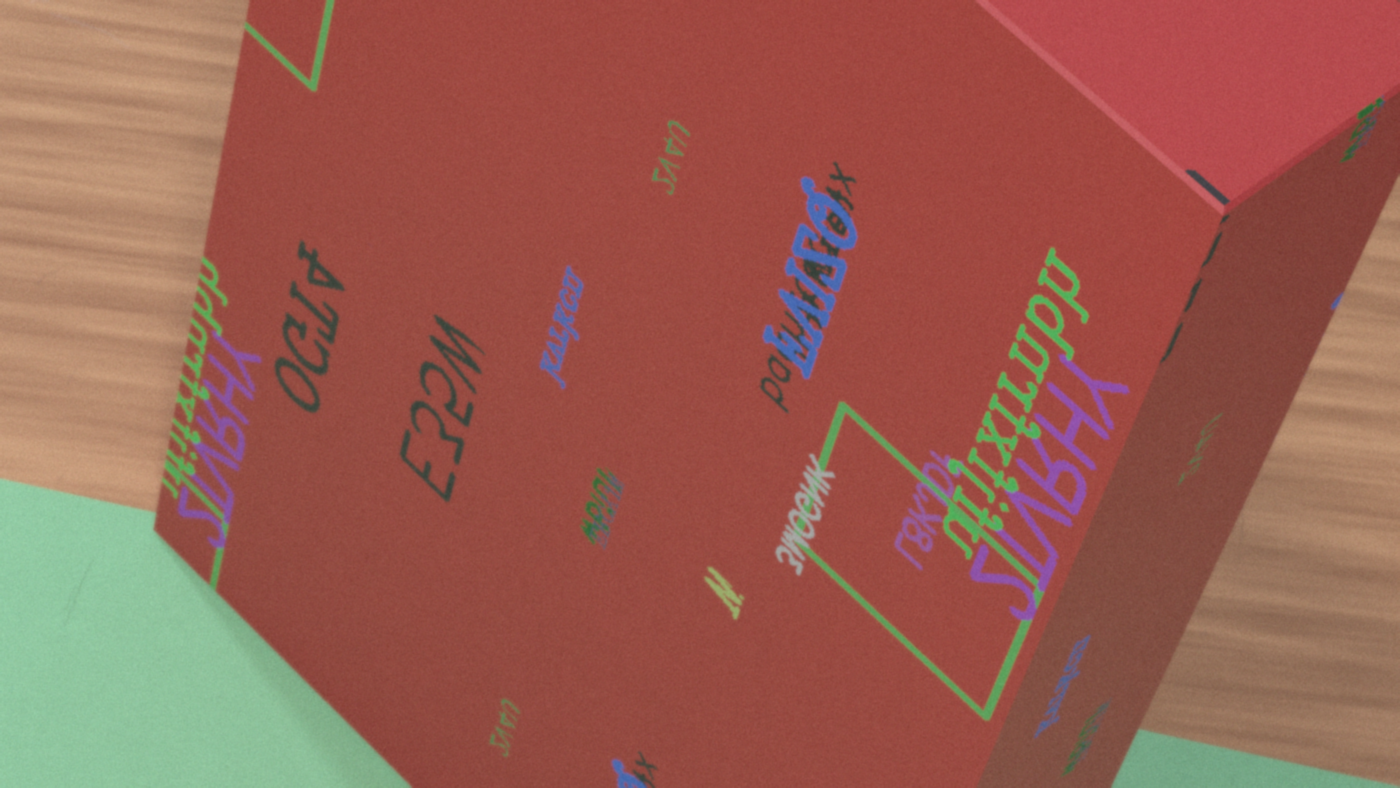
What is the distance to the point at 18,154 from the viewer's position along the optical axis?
1.021m

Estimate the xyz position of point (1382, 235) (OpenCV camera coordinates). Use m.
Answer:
(0.150, -0.035, 1.082)

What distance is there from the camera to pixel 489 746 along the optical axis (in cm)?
91.2

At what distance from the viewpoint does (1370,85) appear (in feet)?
2.331

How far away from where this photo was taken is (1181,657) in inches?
39.35

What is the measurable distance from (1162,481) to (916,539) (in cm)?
4.4

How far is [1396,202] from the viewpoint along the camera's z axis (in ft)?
3.572

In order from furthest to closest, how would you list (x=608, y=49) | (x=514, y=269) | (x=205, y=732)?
(x=205, y=732) → (x=514, y=269) → (x=608, y=49)

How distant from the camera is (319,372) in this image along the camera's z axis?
891mm

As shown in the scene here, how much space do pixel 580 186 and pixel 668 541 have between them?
69mm

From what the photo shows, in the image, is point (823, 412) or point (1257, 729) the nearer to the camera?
point (823, 412)

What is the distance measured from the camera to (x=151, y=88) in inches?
40.91

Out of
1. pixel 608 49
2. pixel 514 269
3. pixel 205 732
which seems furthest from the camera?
pixel 205 732

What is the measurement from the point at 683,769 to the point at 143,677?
0.430 ft

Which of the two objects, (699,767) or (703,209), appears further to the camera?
(699,767)

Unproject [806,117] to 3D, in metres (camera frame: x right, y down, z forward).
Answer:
(0.016, -0.042, 0.749)

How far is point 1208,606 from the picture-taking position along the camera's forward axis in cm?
100.9

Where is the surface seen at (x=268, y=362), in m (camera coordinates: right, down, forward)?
(-0.079, -0.006, 0.902)

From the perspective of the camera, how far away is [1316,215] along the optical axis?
28.49 inches

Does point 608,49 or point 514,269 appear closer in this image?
point 608,49

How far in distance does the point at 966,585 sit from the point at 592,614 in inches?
4.14

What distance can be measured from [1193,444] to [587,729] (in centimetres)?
16.6

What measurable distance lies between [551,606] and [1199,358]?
7.06 inches
